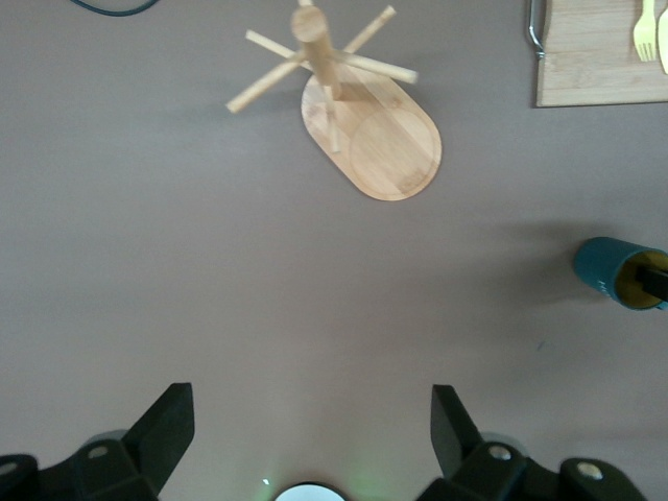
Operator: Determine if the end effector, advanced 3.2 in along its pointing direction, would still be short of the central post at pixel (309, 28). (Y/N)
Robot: Y
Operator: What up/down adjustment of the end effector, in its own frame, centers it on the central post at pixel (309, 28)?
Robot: up: 8.3 in
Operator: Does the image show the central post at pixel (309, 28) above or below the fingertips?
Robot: above
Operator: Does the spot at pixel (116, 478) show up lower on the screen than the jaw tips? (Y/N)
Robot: Y
